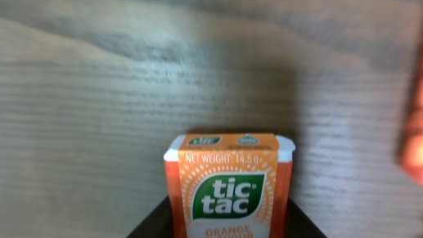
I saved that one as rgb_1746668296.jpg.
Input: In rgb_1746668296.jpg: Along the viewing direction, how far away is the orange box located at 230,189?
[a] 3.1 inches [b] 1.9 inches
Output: [a]
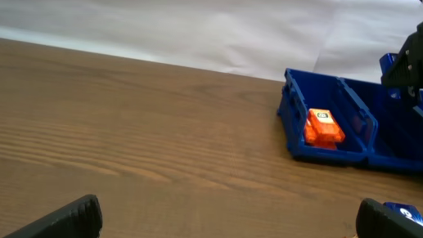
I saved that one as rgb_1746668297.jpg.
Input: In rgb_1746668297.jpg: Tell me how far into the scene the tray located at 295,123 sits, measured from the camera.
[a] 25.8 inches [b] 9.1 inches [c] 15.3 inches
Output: [c]
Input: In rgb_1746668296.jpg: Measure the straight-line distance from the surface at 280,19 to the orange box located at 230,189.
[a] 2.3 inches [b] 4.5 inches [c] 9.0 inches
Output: [a]
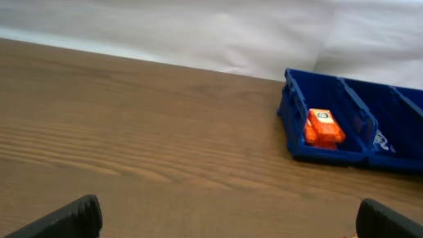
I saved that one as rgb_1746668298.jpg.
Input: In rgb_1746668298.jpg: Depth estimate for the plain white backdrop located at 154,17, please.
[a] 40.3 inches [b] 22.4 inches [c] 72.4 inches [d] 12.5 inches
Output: [b]
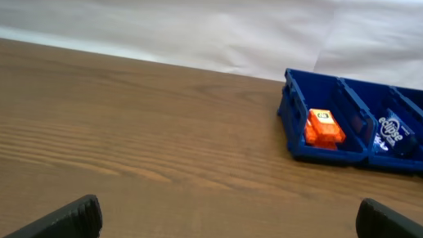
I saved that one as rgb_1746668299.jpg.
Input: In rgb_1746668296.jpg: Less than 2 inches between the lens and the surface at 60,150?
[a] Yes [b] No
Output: [b]
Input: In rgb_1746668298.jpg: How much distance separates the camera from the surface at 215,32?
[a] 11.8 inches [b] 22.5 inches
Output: [b]
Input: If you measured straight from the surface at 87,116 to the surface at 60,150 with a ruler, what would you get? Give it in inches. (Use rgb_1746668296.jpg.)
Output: 0.7 inches.
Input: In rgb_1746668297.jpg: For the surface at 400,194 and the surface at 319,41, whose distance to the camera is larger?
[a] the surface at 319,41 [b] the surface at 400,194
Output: [a]
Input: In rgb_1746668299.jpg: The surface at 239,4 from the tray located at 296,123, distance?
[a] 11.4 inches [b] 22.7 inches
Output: [a]
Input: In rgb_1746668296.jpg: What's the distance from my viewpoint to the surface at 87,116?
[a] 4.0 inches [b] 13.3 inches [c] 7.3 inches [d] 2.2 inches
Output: [a]
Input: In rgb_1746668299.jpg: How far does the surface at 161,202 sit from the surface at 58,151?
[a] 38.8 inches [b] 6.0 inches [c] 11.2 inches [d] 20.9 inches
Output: [b]
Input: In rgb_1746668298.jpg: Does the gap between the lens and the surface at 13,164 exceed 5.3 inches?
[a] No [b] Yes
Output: [b]
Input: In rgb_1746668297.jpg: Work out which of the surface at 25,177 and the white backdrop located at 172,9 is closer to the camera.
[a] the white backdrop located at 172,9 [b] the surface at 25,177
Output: [b]
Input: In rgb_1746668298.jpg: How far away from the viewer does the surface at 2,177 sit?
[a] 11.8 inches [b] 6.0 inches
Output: [a]
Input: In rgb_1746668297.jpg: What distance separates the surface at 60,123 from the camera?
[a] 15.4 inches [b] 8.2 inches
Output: [a]
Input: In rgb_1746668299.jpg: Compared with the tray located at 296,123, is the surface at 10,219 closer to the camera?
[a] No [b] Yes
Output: [b]
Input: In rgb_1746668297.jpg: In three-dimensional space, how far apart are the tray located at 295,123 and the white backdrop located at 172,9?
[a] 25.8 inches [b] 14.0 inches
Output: [b]
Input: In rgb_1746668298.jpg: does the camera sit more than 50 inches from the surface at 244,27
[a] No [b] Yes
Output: [a]
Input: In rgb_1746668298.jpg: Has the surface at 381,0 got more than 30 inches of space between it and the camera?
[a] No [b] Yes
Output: [a]
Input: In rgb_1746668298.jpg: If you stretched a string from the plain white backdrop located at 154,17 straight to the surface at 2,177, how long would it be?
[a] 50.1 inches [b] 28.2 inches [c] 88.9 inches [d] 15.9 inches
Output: [d]
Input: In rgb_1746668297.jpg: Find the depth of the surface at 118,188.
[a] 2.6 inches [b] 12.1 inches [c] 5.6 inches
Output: [b]
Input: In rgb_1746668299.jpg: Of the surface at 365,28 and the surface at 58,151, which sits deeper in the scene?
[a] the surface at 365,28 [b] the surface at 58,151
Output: [a]
